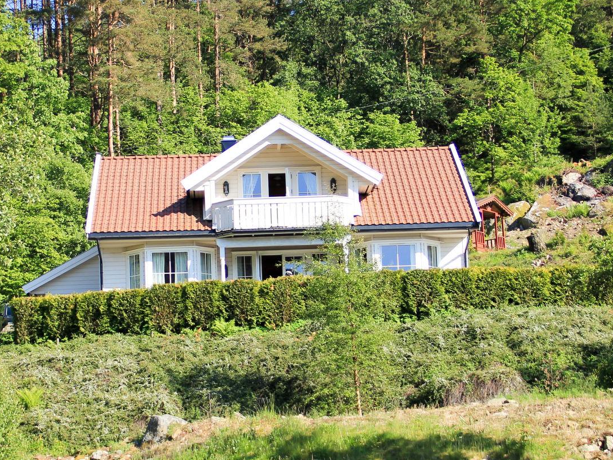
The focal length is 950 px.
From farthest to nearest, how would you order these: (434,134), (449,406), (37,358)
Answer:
(434,134)
(37,358)
(449,406)

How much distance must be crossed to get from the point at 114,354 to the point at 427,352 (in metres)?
9.91

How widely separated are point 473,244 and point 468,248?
977cm

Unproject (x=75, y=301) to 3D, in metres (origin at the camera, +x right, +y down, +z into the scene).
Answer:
(-8.29, 2.55, 33.42)

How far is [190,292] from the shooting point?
33143 millimetres

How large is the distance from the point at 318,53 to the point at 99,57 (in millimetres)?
21782

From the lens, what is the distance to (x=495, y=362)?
2760cm

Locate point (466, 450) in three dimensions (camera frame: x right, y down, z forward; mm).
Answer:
(3655, 5054, 21669)

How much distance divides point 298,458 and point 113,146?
34581 millimetres

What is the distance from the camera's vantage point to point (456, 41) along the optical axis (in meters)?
67.7

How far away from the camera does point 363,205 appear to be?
39.0 m

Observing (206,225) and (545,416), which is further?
(206,225)

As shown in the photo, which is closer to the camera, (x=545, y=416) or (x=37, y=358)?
(x=545, y=416)

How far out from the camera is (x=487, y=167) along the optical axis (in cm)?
5947

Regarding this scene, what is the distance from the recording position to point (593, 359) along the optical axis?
1925 centimetres

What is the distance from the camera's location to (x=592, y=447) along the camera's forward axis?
2154 centimetres

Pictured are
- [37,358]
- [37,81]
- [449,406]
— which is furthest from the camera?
[37,81]

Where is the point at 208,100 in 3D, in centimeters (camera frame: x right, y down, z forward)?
(-644, -848, 6262)

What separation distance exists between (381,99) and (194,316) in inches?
1459

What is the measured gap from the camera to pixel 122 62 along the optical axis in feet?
173

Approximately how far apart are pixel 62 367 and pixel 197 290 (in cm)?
589

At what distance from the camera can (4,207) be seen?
54.6ft

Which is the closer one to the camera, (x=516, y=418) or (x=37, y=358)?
(x=516, y=418)
